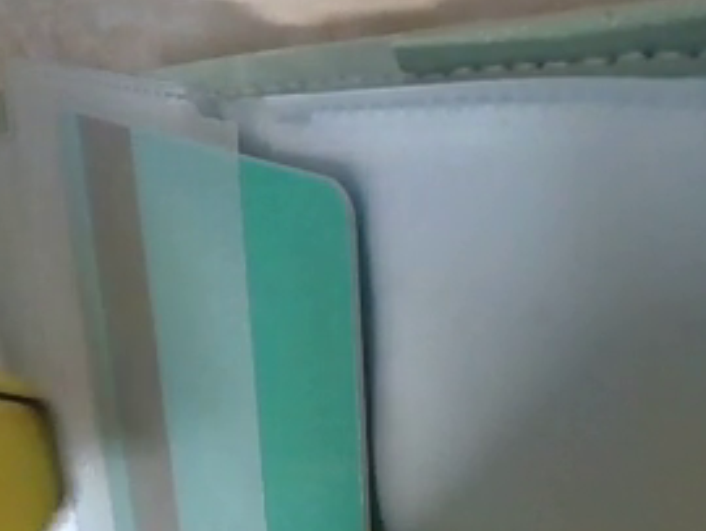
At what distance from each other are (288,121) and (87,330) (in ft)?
0.192

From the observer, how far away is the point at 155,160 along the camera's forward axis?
0.107 metres

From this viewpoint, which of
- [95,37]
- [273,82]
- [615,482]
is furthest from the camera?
[95,37]

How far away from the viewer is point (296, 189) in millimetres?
87

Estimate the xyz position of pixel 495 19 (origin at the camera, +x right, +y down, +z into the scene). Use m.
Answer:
(0.010, -0.018, 0.075)

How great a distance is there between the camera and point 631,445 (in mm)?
67

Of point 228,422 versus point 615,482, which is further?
point 228,422

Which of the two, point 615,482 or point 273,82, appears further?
point 273,82

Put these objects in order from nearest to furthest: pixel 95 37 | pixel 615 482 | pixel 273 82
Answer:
pixel 615 482 < pixel 273 82 < pixel 95 37

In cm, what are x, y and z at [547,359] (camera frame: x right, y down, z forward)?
(1.4, 0.7, 7.2)

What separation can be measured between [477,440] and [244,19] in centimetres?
4.8

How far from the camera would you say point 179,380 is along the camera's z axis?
0.367ft

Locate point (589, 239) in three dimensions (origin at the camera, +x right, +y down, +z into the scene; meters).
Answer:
(0.015, -0.002, 0.066)

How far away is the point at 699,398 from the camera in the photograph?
0.204ft

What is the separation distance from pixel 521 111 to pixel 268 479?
0.048 meters

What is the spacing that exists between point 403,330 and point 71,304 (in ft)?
0.225

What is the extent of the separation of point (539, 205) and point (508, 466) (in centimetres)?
2.1

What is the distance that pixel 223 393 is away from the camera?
0.104 metres

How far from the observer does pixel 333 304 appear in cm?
8.8

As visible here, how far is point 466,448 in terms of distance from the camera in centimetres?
8.1

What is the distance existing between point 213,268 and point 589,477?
44 millimetres

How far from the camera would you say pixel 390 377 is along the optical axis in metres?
0.087

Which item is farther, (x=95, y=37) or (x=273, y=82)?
(x=95, y=37)
